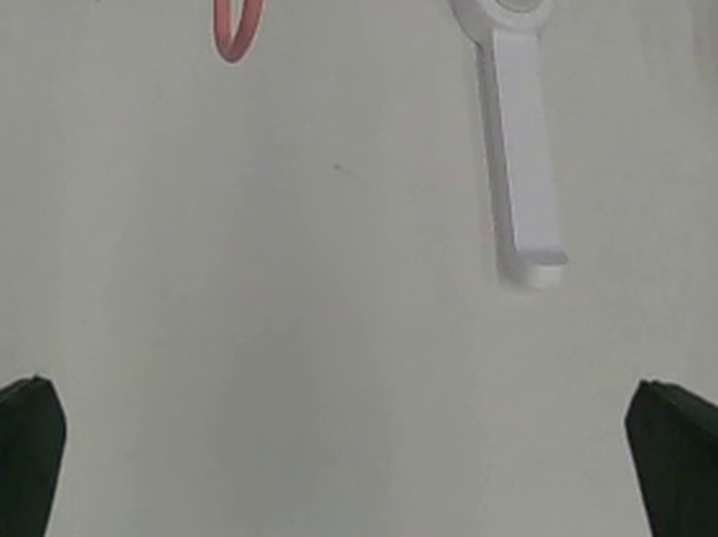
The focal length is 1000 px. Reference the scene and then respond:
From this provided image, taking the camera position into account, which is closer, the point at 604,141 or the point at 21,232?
the point at 21,232

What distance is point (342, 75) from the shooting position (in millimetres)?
576

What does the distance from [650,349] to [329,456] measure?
0.206 m

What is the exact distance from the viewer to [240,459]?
1.613 feet

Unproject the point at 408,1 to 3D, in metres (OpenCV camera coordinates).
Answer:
(0.030, -0.163, 0.607)

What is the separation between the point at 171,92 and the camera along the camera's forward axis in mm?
542

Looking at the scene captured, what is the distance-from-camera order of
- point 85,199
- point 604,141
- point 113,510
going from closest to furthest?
point 113,510
point 85,199
point 604,141

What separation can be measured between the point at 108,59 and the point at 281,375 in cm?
19.5

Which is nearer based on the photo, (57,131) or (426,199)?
(57,131)

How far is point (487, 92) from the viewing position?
1.943 ft

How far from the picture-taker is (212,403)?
49.6cm

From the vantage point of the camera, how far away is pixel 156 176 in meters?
0.524

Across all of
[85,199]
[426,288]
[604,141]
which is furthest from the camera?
[604,141]

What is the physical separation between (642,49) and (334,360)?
0.304 metres

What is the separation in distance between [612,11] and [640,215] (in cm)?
14.4

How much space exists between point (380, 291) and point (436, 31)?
6.81 inches

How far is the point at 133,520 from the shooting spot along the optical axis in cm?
46.8

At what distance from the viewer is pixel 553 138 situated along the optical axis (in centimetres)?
60.6

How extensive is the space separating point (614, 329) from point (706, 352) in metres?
0.062

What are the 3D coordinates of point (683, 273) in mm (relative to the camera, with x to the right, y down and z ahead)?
(198, 3, 604)

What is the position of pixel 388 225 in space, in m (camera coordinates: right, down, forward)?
(0.016, -0.024, 0.555)

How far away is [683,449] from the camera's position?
0.423 ft

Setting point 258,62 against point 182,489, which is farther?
point 258,62
